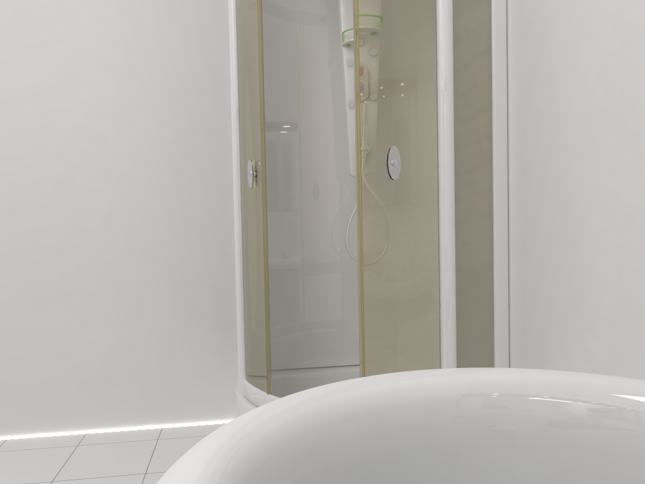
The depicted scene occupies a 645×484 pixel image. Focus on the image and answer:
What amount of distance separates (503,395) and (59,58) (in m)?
2.34

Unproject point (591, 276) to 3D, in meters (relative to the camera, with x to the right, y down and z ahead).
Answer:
(0.70, 0.09, 1.44)

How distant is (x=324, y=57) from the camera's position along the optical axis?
2.61 meters

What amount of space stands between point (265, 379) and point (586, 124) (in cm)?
136

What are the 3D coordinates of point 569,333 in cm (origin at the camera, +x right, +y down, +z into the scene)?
(69, 25, 155)

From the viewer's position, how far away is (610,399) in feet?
3.15

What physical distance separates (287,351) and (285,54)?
1.38m

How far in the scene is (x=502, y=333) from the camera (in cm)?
188

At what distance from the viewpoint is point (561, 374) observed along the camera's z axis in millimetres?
1027

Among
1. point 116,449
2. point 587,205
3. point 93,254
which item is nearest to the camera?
point 587,205

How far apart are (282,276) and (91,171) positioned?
38.5 inches

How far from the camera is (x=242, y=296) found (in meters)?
2.25

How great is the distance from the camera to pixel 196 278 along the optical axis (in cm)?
259

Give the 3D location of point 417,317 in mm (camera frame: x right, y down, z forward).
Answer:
(308, 246, 1813)

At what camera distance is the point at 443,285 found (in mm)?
1803

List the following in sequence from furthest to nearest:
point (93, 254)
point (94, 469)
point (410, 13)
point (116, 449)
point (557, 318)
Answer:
point (93, 254) > point (116, 449) > point (94, 469) > point (410, 13) > point (557, 318)

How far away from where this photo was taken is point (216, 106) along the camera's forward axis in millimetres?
2570

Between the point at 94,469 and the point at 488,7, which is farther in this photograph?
the point at 94,469

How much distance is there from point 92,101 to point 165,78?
337 millimetres

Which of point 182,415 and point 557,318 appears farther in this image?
point 182,415

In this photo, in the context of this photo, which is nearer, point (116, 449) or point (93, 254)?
point (116, 449)

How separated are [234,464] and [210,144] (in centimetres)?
205

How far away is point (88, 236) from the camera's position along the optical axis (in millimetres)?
2506
